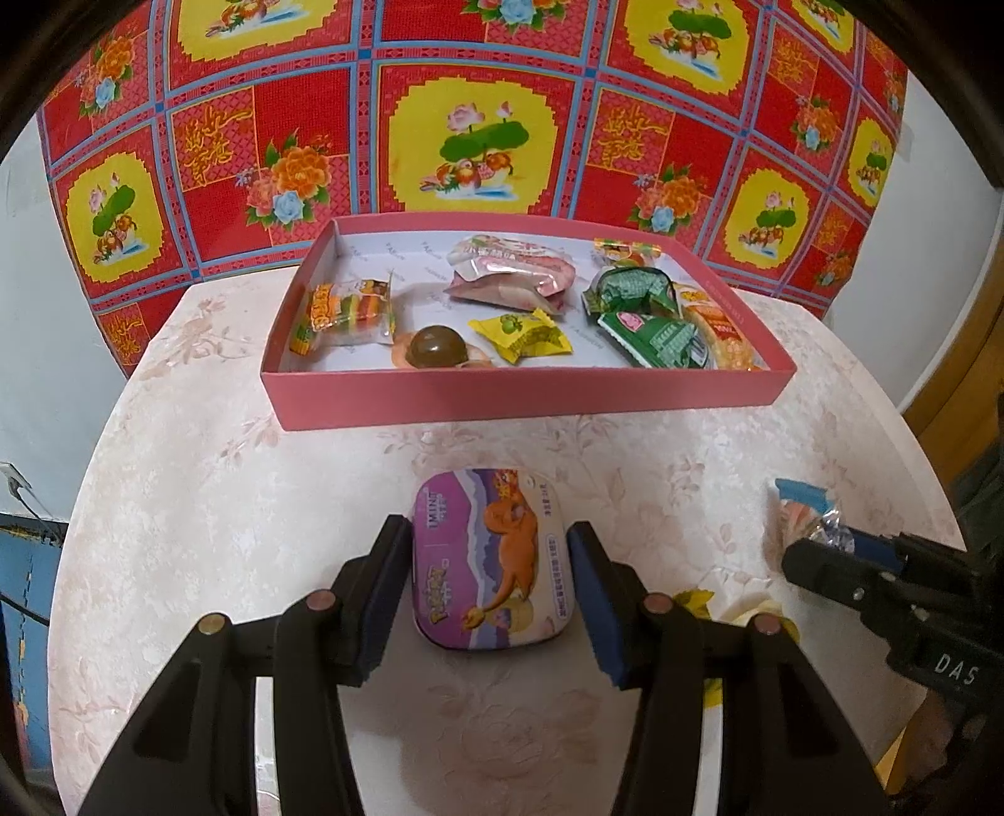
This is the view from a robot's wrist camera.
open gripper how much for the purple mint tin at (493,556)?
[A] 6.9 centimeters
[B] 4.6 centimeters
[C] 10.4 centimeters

B

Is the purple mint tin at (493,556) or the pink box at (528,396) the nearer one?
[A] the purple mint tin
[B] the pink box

A

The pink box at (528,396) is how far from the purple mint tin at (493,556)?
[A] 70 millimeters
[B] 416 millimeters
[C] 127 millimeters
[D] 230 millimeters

A

